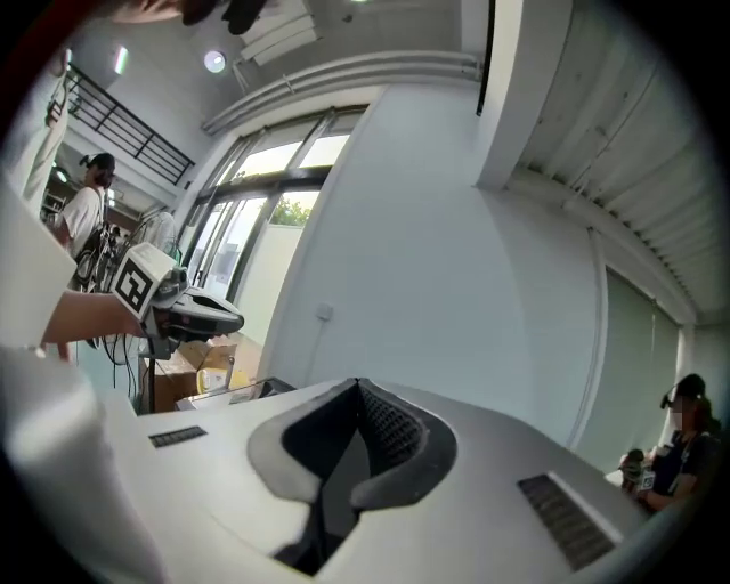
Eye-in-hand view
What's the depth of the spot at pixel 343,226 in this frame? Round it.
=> 111 centimetres.
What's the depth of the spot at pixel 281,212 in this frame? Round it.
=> 174 centimetres.
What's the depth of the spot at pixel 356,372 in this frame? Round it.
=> 90 centimetres.
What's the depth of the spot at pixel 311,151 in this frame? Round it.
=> 178 centimetres.
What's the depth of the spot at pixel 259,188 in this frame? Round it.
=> 182 centimetres.
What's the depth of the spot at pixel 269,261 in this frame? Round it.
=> 161 centimetres.
